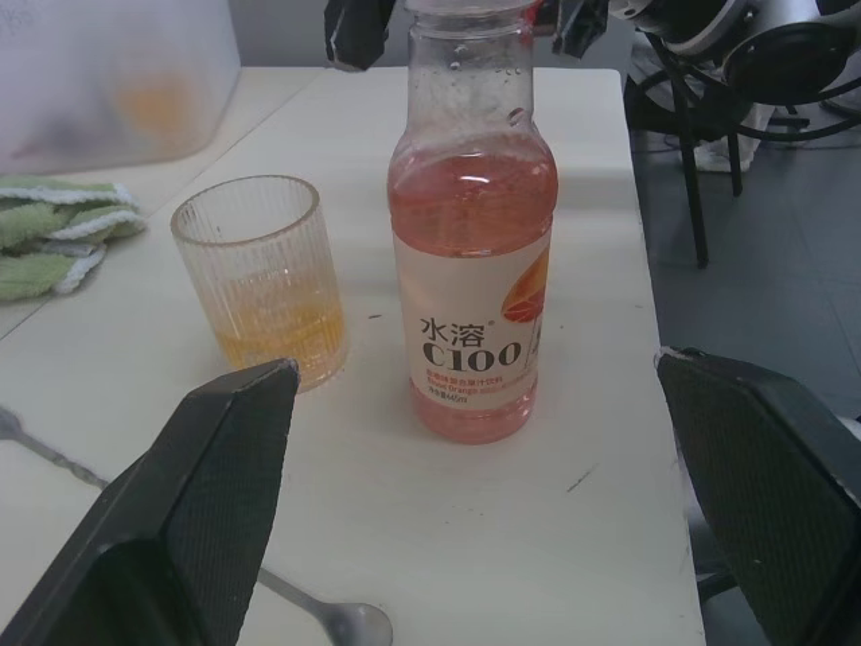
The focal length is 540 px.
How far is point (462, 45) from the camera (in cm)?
15.9
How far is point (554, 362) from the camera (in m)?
0.285
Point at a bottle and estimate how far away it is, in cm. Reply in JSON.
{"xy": [474, 185], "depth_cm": 17.6}
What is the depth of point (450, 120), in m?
0.171
